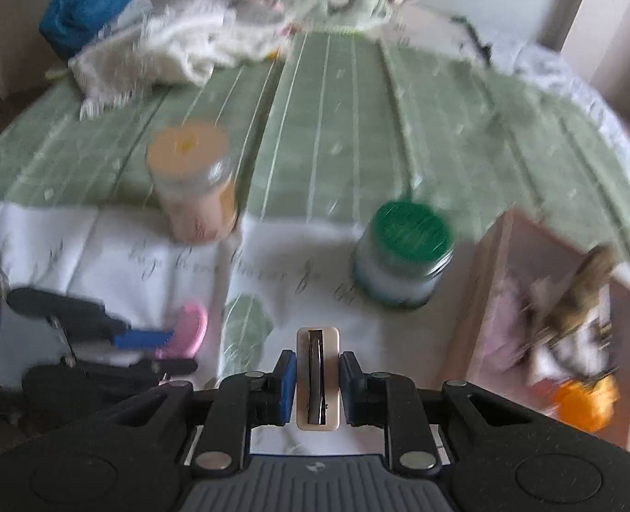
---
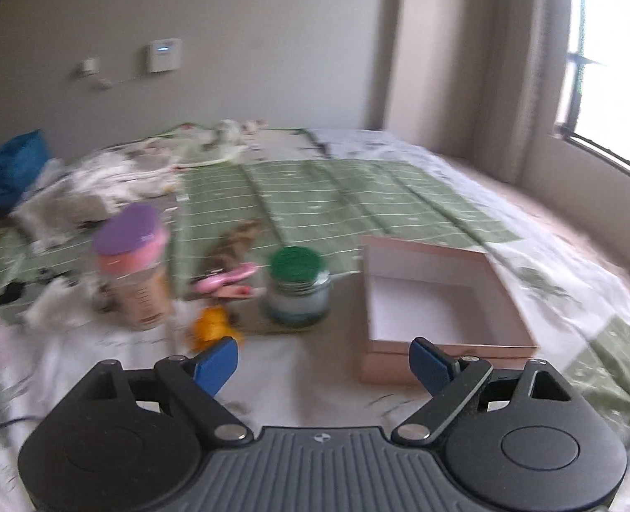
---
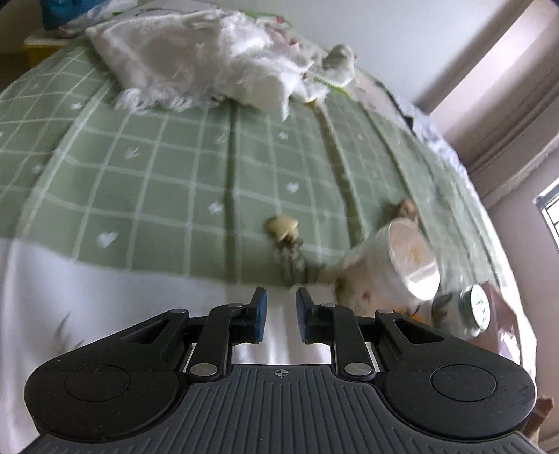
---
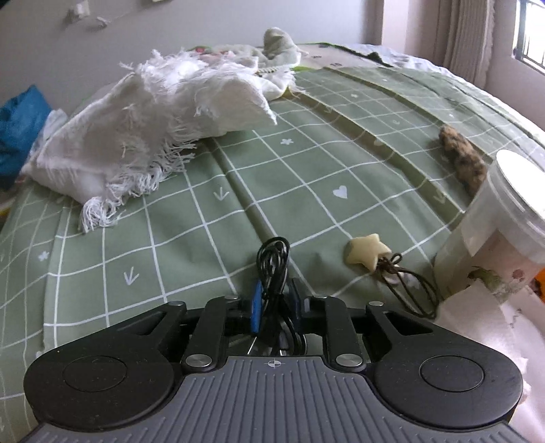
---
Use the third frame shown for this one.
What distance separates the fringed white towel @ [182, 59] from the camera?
Close to 27.3 centimetres.
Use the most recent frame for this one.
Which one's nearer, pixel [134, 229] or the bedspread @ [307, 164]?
Pixel [134, 229] is closest.
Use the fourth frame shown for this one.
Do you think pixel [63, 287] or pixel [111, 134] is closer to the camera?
Pixel [63, 287], I think.
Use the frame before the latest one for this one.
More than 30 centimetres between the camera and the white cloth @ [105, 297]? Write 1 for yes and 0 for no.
0
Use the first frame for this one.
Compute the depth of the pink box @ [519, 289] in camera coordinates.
27.9 centimetres or so.
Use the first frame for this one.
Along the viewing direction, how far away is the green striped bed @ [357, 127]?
That's 45.7 centimetres.
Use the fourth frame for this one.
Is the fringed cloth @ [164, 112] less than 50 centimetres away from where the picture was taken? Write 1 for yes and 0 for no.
1
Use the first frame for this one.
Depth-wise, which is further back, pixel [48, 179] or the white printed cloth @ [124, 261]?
The more distant is pixel [48, 179].
